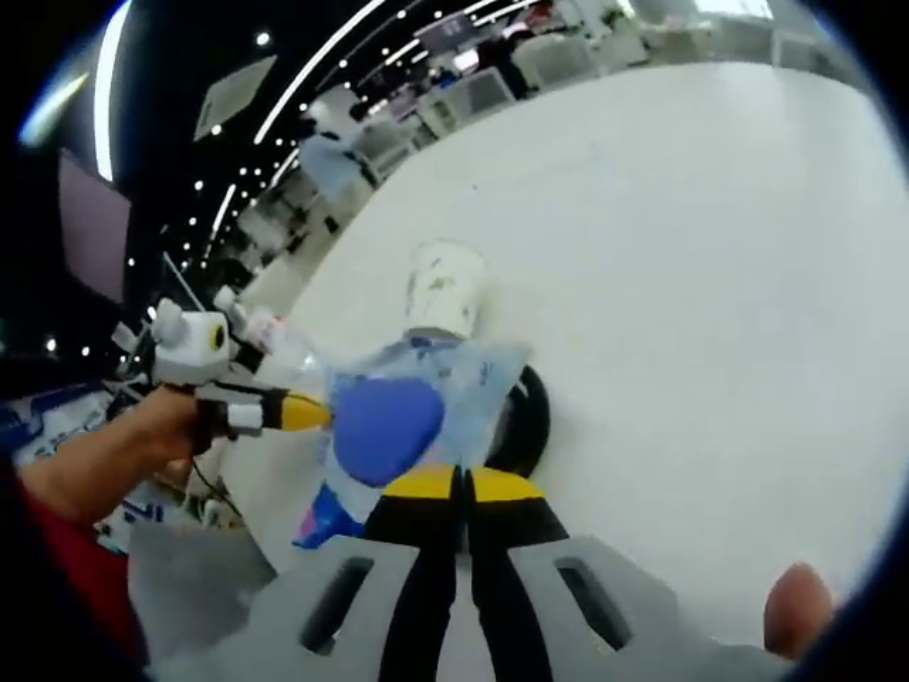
<question>How wide must the gripper open to fit around the paper cup near 446,287 (metres)?</question>
<answer>0.06 meters</answer>
